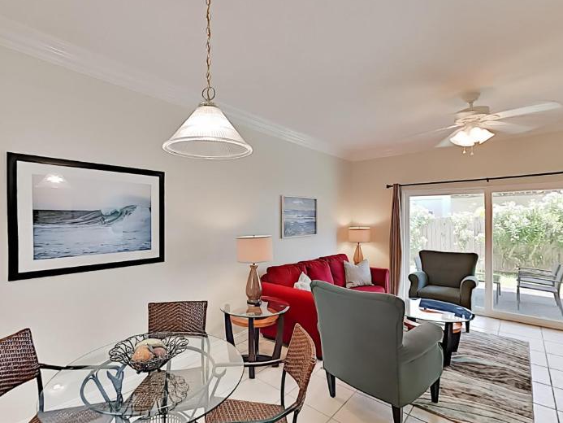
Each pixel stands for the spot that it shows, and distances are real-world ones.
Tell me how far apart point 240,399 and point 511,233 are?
435cm

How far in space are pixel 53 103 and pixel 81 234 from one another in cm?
94

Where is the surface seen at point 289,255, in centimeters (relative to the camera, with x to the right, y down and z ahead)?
(8, 62, 432)

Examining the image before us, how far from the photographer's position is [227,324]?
113 inches

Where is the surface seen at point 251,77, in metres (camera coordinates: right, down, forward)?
(-0.28, -1.16, 2.68)

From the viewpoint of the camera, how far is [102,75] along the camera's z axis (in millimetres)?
2317

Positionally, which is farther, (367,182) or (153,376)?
(367,182)

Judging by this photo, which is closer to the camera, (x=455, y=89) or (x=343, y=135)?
(x=455, y=89)

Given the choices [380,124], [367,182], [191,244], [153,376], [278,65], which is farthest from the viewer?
[367,182]

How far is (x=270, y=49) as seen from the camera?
2.24 m

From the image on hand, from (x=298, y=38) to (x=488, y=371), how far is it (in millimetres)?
3402

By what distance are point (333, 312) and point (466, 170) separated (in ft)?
12.2

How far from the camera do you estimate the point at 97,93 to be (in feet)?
7.54

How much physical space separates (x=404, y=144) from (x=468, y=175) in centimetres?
101

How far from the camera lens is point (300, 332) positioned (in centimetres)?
168

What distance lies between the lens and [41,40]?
6.40 feet

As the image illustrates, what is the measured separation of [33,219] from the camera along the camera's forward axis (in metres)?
1.92

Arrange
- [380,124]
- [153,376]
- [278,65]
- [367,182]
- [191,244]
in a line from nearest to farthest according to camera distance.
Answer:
[153,376]
[278,65]
[191,244]
[380,124]
[367,182]

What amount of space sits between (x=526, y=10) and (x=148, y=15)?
2233 millimetres

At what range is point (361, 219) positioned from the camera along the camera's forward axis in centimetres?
580

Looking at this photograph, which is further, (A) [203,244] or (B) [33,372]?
(A) [203,244]

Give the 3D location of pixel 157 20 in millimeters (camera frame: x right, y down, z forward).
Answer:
(-788, -1182, 1878)

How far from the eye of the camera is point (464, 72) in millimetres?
2711
